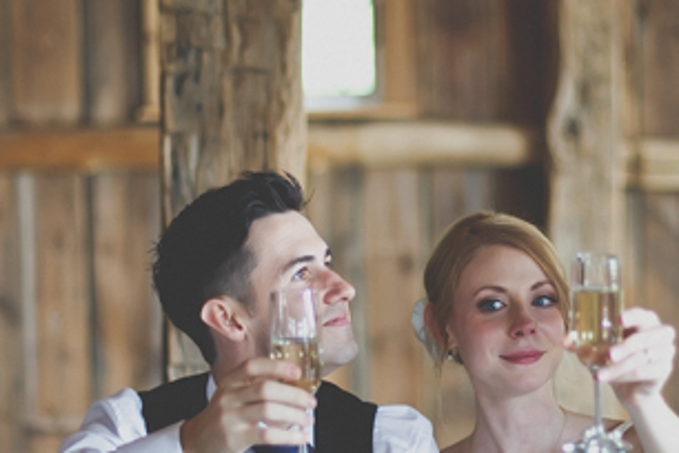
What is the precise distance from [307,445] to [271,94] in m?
1.24

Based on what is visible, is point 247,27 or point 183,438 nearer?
point 183,438

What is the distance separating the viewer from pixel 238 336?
6.59ft

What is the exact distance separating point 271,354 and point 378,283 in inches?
142

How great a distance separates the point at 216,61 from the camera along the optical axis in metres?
3.00

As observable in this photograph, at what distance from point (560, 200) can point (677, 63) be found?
754 mm

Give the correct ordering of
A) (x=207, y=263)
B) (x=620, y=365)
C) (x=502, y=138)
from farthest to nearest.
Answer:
(x=502, y=138) > (x=207, y=263) > (x=620, y=365)

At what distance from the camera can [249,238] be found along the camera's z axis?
203cm

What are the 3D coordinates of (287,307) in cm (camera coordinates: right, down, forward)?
(-6, 10, 167)

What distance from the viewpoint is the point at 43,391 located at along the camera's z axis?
5.44 meters

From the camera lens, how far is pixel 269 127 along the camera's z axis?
3.00m

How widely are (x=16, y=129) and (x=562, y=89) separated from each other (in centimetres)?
207

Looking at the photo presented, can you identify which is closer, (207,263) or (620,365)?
(620,365)

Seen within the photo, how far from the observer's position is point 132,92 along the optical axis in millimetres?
5327

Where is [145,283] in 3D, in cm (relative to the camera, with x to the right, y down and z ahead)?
(-73, 22, 532)

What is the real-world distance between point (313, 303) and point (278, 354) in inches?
2.9

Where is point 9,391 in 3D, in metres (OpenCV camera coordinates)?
(-1.27, 0.64, 5.46)

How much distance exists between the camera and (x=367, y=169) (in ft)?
17.2

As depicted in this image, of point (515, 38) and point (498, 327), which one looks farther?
point (515, 38)

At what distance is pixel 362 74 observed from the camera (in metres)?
5.30

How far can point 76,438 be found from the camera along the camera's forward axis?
191cm

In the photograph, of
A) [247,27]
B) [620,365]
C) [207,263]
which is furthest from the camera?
[247,27]

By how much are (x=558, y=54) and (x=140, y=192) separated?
5.46 feet
